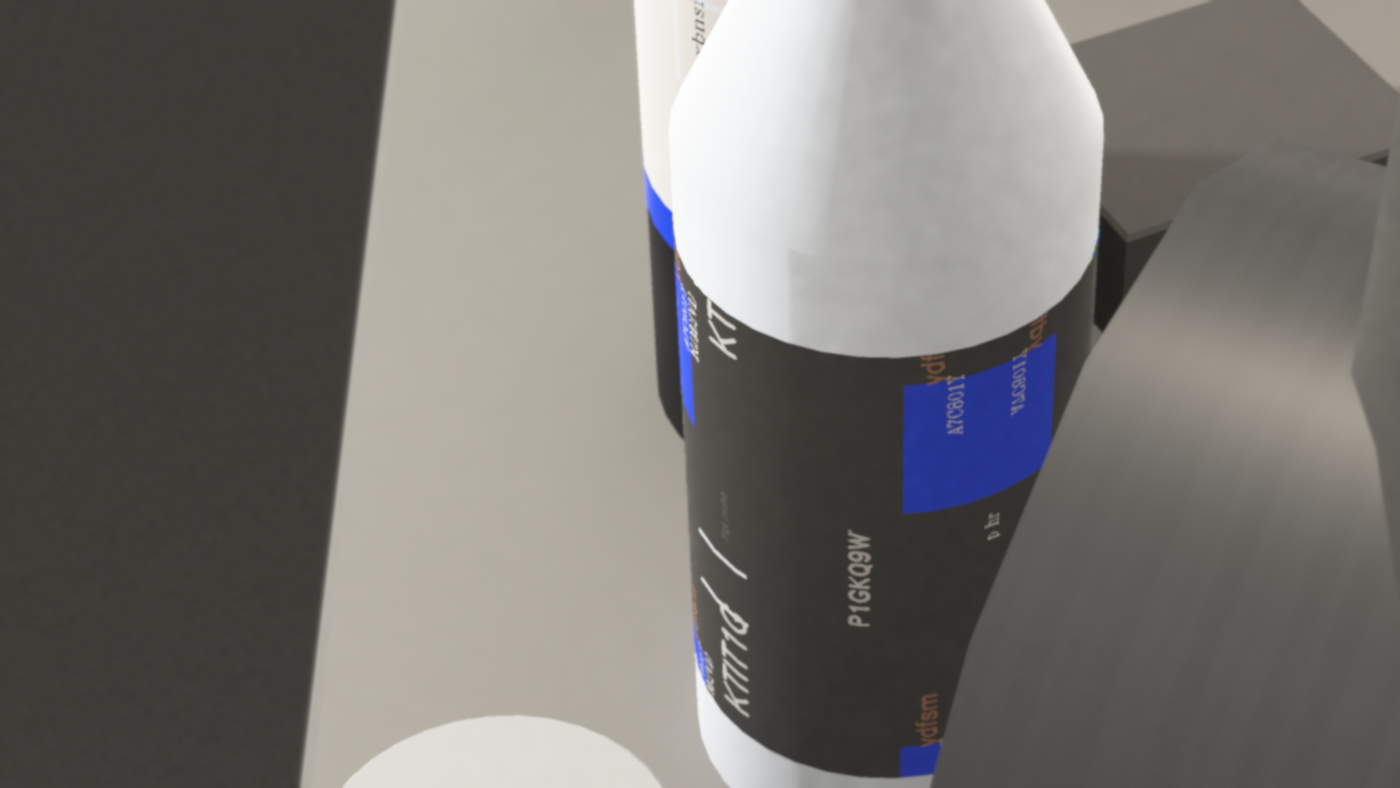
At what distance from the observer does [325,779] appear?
47.7cm

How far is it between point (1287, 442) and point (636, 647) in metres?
0.27

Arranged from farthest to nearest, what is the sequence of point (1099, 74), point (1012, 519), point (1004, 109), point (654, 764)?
point (1099, 74), point (654, 764), point (1012, 519), point (1004, 109)

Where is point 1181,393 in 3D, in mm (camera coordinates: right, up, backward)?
(36, 0, -242)

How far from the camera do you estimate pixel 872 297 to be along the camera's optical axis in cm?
39.6

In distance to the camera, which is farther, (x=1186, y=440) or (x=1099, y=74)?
(x=1099, y=74)

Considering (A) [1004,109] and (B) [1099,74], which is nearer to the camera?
(A) [1004,109]

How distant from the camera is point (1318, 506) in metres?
0.24

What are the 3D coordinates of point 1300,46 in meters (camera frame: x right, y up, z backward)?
(0.104, 0.060, -0.563)

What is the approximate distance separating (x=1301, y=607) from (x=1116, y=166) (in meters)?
0.31

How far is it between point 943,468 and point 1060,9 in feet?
0.72

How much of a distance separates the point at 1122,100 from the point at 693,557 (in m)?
0.14

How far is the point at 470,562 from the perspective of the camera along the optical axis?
510mm

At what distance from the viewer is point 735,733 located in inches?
18.24

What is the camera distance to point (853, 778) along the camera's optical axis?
454mm

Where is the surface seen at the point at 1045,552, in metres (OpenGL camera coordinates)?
(0.025, -0.012, -0.239)

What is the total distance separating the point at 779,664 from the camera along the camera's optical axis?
0.45 metres

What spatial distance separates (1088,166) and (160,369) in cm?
152.3

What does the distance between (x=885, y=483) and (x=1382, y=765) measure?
0.629ft

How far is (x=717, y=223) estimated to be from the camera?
1.318 ft

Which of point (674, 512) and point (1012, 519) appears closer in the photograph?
point (1012, 519)

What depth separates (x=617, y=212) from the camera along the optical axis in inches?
22.64

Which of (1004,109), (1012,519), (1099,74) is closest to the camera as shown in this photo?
(1004,109)
